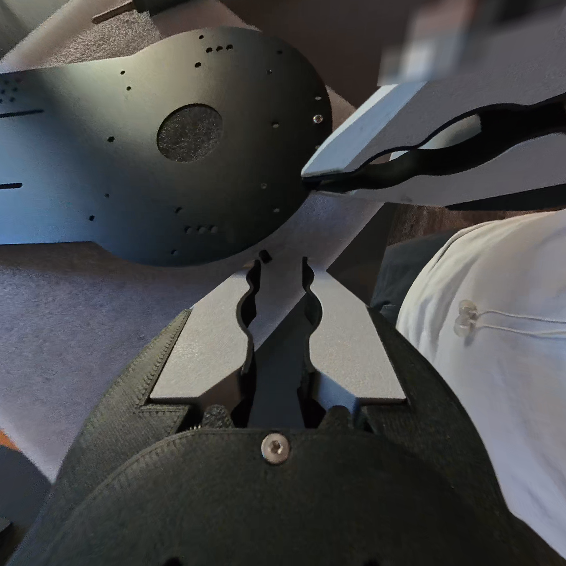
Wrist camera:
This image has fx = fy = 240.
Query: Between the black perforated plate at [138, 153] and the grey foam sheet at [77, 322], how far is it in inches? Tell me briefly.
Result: Best guess: 4.4in.
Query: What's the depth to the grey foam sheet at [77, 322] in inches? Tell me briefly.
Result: About 6.0in from the camera.
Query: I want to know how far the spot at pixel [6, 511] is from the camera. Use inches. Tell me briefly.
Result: Maybe 6.0in.
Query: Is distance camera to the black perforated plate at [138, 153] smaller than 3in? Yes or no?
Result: No
